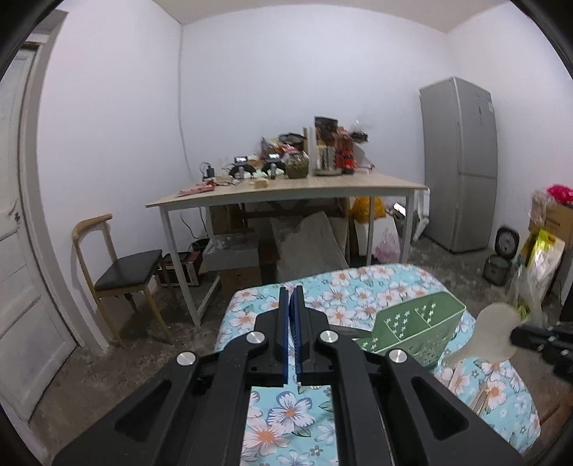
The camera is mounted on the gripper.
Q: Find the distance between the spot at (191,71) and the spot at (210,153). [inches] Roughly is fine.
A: about 40 inches
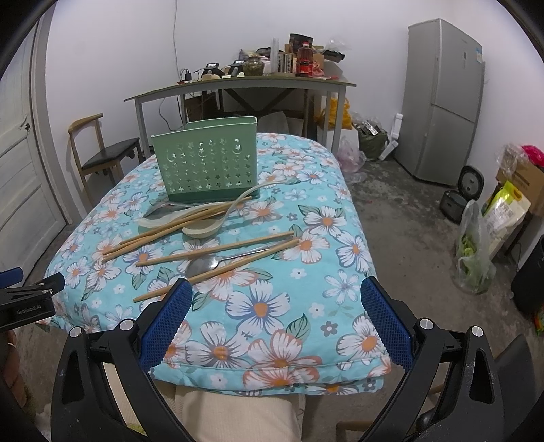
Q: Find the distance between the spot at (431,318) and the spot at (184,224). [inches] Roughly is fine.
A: about 37 inches
